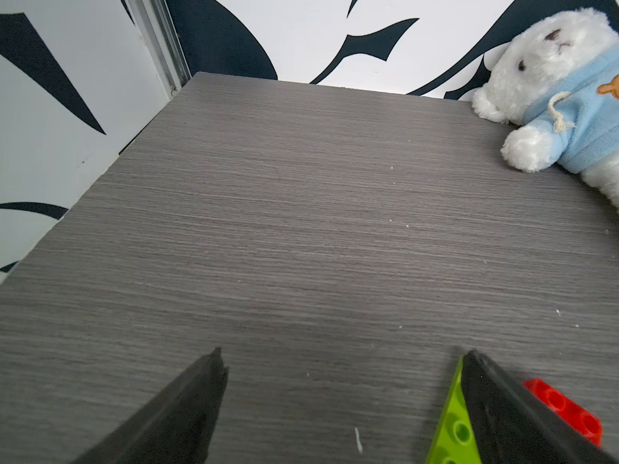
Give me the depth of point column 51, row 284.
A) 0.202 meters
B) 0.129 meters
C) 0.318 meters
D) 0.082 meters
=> A
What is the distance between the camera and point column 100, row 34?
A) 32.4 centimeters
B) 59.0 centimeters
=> A
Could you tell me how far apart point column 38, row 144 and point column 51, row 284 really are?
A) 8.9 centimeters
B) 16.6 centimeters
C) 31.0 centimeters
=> B
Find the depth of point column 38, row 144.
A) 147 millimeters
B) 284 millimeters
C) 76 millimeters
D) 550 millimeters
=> B
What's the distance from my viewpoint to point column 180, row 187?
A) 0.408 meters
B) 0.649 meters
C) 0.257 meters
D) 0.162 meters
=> C
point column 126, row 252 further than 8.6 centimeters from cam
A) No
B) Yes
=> B
